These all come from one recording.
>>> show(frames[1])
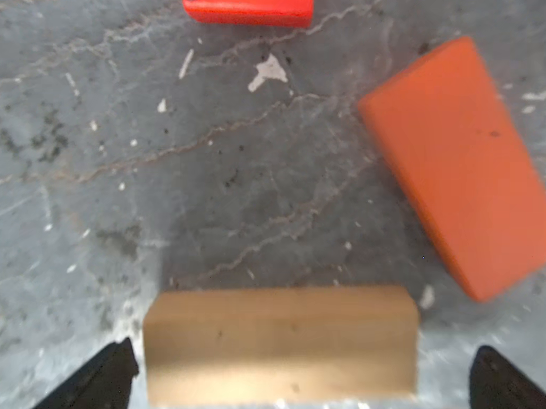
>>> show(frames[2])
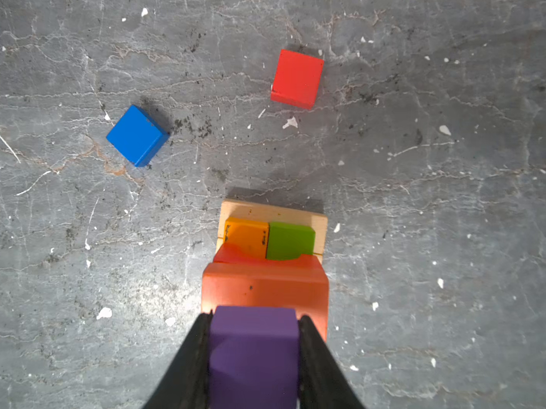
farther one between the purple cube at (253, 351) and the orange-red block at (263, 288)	The orange-red block.
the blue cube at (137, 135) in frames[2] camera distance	18 centimetres.
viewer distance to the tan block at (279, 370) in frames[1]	10 centimetres.
